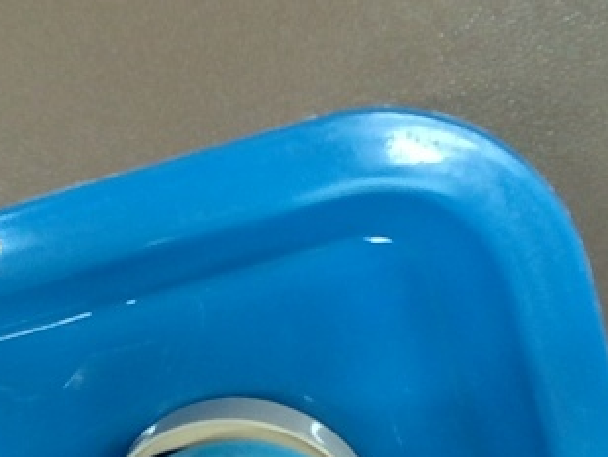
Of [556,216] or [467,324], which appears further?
[467,324]

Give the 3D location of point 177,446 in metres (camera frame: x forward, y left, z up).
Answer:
(0.142, 0.024, -0.041)

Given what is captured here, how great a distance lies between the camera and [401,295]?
0.155 meters

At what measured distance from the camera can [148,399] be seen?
159 mm

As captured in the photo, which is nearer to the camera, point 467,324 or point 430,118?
point 430,118

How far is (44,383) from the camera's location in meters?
0.159

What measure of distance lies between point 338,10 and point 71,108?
59mm

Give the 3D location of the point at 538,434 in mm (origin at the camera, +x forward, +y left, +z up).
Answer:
(133, -41, -36)

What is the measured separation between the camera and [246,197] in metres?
0.125

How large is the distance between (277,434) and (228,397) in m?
0.019

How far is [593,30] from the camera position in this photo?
157mm

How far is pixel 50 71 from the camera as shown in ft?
0.520

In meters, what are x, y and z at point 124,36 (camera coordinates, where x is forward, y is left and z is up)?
(0.158, 0.037, 0.040)

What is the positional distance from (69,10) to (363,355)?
94 millimetres

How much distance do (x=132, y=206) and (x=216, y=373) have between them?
0.161ft

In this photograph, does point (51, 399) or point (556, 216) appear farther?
point (51, 399)

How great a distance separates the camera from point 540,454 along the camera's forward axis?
0.134 metres

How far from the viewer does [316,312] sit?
0.157 metres

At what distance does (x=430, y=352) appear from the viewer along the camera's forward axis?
0.515 ft
